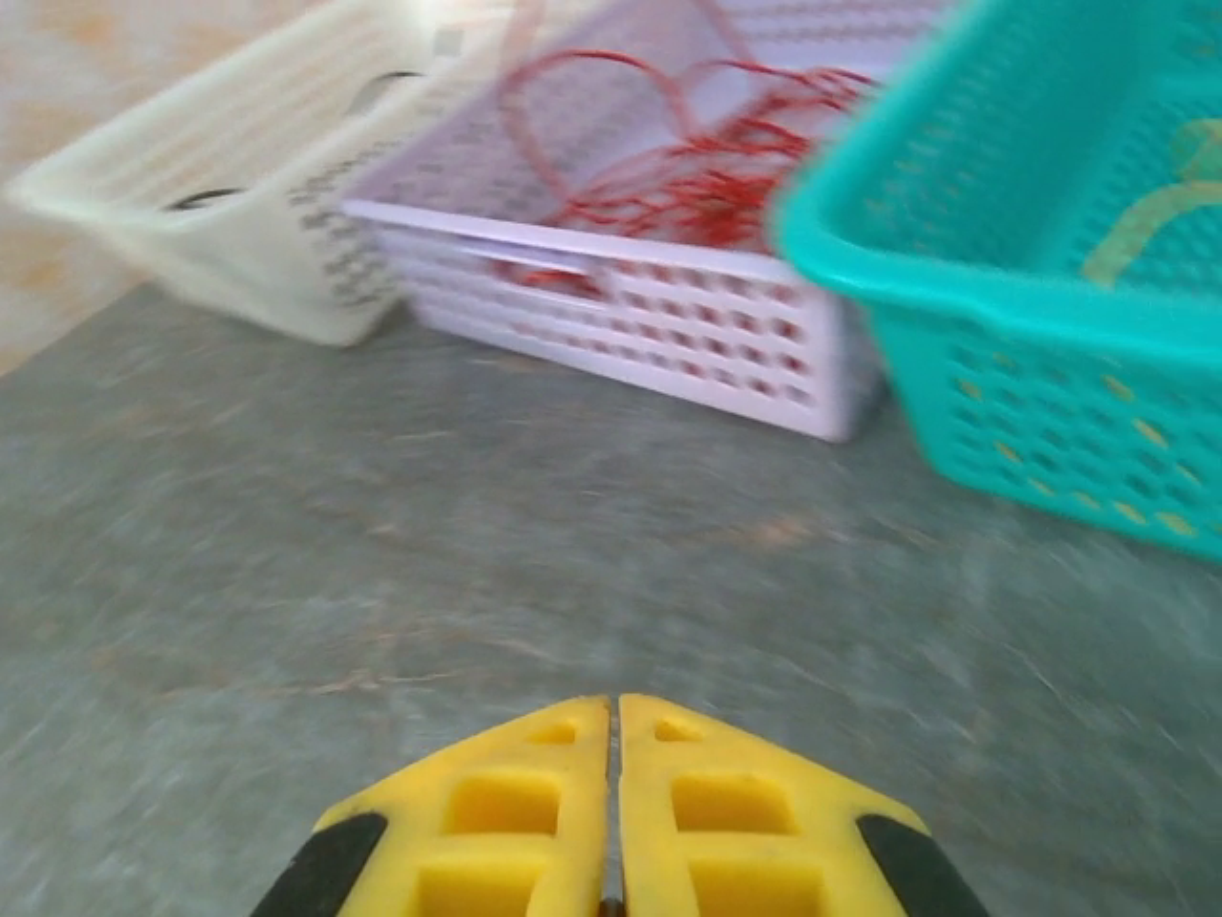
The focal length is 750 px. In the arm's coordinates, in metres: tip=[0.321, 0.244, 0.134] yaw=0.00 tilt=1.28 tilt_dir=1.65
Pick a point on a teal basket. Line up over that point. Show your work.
Teal basket: at (1016, 211)
Where the gripper would land: below the picture
Error right in the picture ≈ 0.134 m
Error up in the picture ≈ 0.218 m
Picture right, in the arm's axes = (cos(yaw), sin(yaw)) = (cos(0.00), sin(0.00)) = (1.000, 0.000)
Picture up, in the arm's axes = (-sin(yaw), cos(yaw)) = (0.000, 1.000)
Move = error right × picture right + error up × picture up = 0.134 × (1.000, 0.000) + 0.218 × (0.000, 1.000) = (0.134, 0.218) m
Target = tip + move = (0.321, 0.244) + (0.134, 0.218) = (0.455, 0.462) m
Length of the move = √(0.134² + 0.218²) = 0.256 m
Already lined up (within 0.02 m)? 0.256 ≥ 0.02, so no
